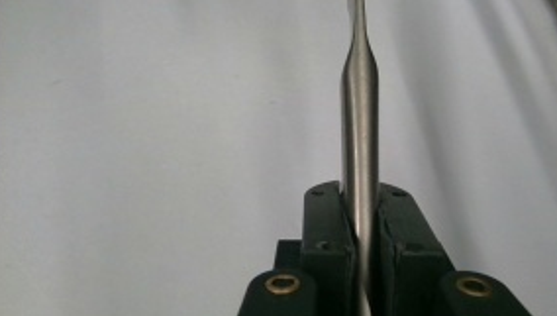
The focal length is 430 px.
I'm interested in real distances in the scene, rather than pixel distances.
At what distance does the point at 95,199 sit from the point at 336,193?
126 millimetres

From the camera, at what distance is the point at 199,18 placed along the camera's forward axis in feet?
0.70

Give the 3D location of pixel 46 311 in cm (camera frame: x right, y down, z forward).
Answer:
(-9.1, 6.0, 17.1)

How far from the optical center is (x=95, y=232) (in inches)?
7.10

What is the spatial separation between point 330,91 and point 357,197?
104 mm

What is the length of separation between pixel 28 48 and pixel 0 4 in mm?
35

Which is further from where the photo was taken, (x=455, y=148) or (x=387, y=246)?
(x=455, y=148)

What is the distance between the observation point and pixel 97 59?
215mm

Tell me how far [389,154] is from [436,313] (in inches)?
4.36

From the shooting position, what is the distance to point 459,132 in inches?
6.61

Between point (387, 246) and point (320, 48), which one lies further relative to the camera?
point (320, 48)

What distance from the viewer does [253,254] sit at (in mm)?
165

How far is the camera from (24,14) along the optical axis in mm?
234

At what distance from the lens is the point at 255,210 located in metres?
0.17

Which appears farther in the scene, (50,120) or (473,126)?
(50,120)

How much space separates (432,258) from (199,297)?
11.4 centimetres

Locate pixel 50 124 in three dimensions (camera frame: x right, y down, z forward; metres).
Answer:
(-0.104, -0.015, 0.205)

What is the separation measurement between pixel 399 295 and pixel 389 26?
0.497 feet

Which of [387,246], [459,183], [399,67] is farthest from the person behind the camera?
[399,67]

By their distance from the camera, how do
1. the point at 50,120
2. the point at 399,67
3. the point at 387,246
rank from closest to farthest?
the point at 387,246 → the point at 399,67 → the point at 50,120

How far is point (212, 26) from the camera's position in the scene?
0.21 metres

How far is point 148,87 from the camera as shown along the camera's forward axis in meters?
0.20

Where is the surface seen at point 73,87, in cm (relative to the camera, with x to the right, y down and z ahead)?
(-9.6, -3.3, 21.1)
